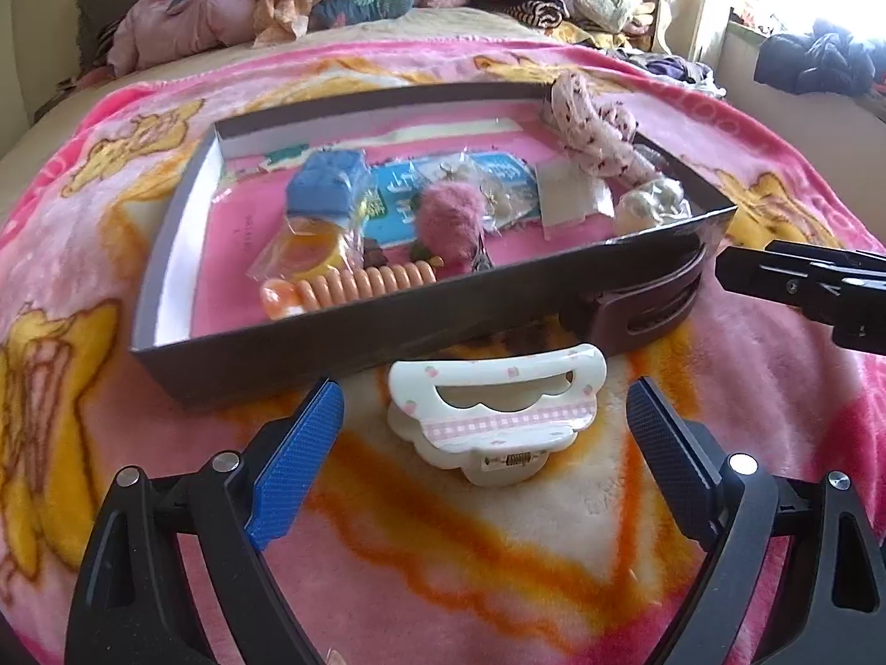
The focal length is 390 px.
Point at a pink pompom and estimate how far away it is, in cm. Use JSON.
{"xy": [449, 216], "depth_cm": 16.4}
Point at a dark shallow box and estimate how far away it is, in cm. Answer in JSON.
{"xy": [264, 358], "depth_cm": 11.2}
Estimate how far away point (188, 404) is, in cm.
11.0
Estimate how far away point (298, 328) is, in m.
0.110
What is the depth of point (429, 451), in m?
0.108
